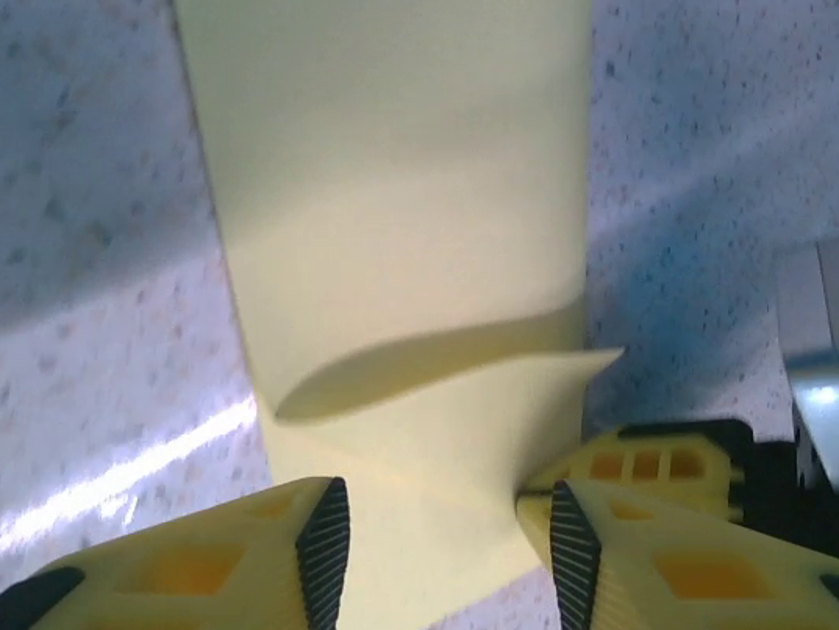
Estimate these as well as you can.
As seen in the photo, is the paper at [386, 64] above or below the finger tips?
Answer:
Above
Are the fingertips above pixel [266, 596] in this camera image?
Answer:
Yes
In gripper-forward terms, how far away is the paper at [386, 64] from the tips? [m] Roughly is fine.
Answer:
Around 0.07 metres
